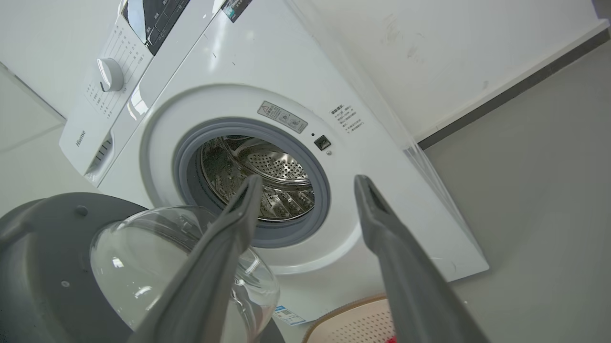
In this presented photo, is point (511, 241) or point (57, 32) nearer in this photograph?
point (511, 241)

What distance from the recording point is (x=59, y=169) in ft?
3.13

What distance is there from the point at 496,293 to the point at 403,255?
2.055 ft

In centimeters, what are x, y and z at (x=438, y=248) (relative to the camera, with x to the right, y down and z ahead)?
(29.1, 16.8, 49.6)

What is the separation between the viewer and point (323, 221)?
1.739 ft

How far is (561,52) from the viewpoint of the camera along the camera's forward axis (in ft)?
2.40

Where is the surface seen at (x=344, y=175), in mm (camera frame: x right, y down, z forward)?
(80, 11, 452)

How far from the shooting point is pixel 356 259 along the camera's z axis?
0.56 m

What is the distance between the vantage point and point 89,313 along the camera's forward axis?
21.2 cm

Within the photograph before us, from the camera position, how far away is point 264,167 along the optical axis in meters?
0.96

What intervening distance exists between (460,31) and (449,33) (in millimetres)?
35

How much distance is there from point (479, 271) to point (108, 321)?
2.201ft

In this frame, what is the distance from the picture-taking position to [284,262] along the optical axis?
627 mm

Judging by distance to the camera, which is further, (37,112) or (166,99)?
(37,112)

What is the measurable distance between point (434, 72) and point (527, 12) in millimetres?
317

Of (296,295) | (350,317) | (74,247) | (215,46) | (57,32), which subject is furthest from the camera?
(57,32)

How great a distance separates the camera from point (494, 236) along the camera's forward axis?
0.58m
